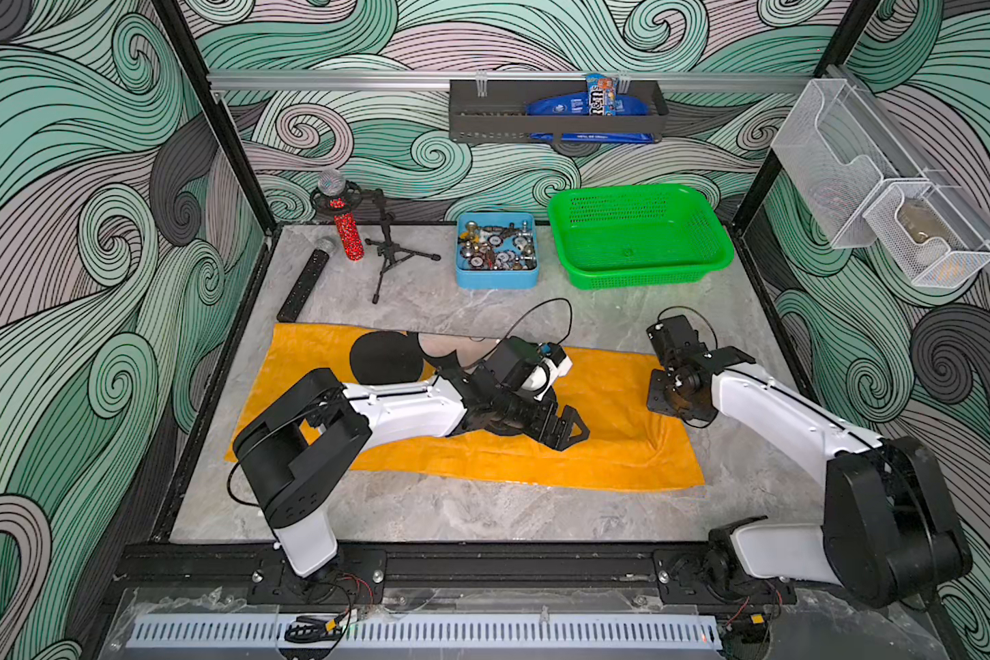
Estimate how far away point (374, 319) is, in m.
1.058
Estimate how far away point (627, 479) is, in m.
0.843
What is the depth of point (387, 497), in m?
0.828
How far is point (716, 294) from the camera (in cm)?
110.6
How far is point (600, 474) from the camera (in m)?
0.851
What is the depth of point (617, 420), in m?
0.913
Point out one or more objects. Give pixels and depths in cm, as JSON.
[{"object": "green plastic basket", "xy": [667, 236], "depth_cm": 120.5}, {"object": "black mini tripod", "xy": [390, 252], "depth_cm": 109.3}, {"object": "blue tray of small parts", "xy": [499, 250], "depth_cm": 117.6}]
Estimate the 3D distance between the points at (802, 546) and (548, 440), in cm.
32.9
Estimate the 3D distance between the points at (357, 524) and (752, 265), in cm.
105.0
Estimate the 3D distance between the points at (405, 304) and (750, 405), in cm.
70.8
